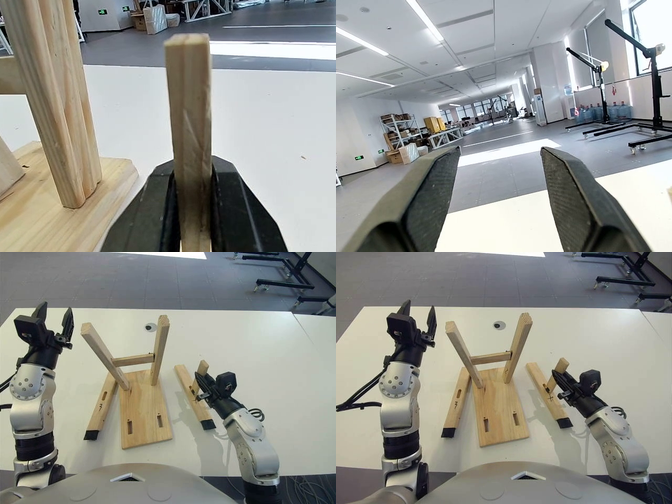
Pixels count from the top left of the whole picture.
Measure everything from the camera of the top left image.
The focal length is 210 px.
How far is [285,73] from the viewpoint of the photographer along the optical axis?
42.7 cm

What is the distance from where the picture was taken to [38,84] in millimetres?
137

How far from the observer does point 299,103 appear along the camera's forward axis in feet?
1.030

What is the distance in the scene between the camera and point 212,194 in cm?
6.9

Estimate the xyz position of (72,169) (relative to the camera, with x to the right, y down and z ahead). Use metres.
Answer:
(-0.070, 0.033, 0.164)

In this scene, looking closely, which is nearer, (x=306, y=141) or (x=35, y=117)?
(x=35, y=117)

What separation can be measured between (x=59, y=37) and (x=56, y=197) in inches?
5.30

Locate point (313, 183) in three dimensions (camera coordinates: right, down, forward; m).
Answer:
(0.138, 0.054, 0.185)

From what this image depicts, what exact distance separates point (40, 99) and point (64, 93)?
0.045 feet

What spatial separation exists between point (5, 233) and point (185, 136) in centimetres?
19.1

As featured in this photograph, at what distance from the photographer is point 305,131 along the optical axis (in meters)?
0.255

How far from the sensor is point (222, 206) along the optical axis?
0.058 metres

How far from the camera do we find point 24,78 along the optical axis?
138mm

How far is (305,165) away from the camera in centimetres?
20.6

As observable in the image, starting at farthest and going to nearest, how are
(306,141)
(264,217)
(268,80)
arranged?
(268,80) > (306,141) > (264,217)

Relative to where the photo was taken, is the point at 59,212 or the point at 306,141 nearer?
the point at 59,212
